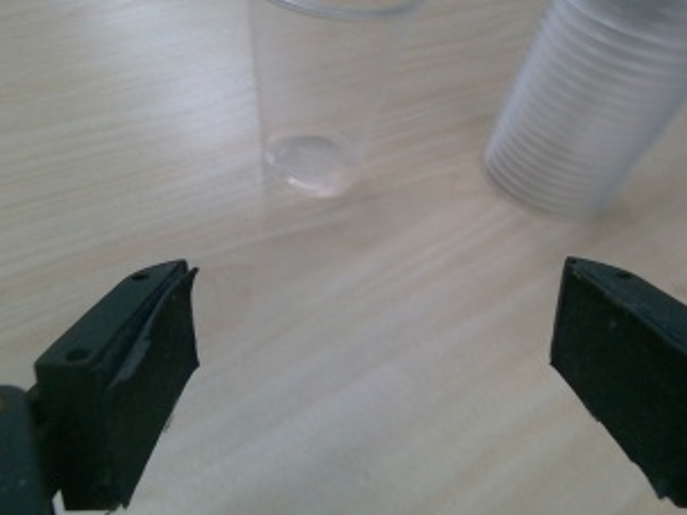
Could you check which is nearer to the camera, the surface at [82, 119] or the surface at [252, 246]?
a. the surface at [82, 119] b. the surface at [252, 246]
b

Tell me by how much the surface at [3, 153] is farther from the camera than the surface at [638, 389].
a. 3 inches b. 6 inches
b

How far apart, point to point, are the surface at [538, 148] and the surface at [289, 284]?
a. 3 inches b. 1 inch c. 5 inches d. 10 inches
c

what is distance of the surface at [289, 284] to the camera
a. 39 inches b. 23 inches c. 8 inches d. 14 inches
c

